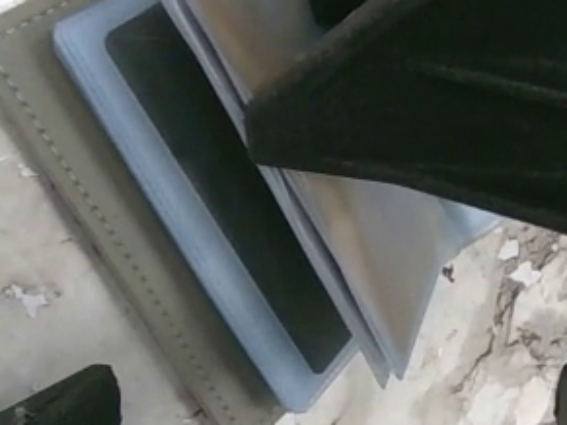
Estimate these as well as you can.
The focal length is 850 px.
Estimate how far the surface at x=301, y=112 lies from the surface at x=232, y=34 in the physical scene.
3.0 centimeters
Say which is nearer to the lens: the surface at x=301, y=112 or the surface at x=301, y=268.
the surface at x=301, y=112
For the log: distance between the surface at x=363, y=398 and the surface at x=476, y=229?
5.6 centimeters
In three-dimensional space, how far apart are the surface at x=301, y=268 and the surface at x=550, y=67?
8.3 centimeters
